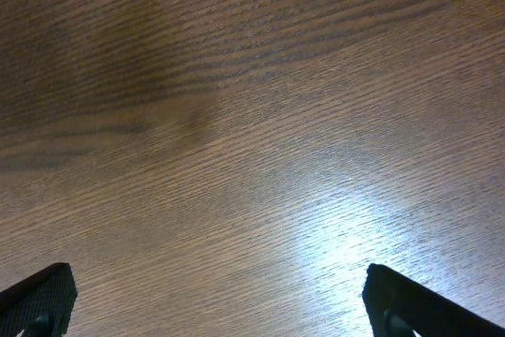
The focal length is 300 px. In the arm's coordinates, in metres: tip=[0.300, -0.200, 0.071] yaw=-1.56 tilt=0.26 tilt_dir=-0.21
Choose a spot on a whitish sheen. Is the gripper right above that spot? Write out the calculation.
Whitish sheen: at (345, 220)
Spot straight below the gripper: (208, 202)
Offset right in the image ≈ 0.082 m
Offset up in the image ≈ -0.011 m
Image right, in the arm's axes = (cos(yaw), sin(yaw)) = (cos(-1.56), sin(-1.56)) = (0.011, -1.000)
Image up, in the arm's axes = (-sin(yaw), cos(yaw)) = (1.000, 0.011)
Move = offset right * image right + offset up * image up = 0.082 * (0.011, -1.000) + (-0.011) * (1.000, 0.011) = (-0.010, -0.082) m
Goal = tip + move = (0.300, -0.200) + (-0.010, -0.082) = (0.290, -0.282) m
Length of the move = sqrt((-0.010)^2 + (-0.082)^2) = 0.083 m
Lined up (within 0.02 m)? 0.083 >= 0.02, so no
